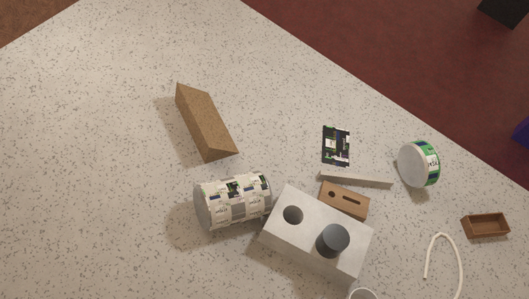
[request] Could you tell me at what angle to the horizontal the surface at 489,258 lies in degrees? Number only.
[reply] 0
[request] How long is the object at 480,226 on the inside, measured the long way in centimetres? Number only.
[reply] 7.5
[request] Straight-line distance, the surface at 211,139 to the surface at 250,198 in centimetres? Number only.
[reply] 13.5
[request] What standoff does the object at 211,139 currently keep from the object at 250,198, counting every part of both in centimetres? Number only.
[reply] 5.5
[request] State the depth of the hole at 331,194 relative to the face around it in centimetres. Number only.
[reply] 1.1
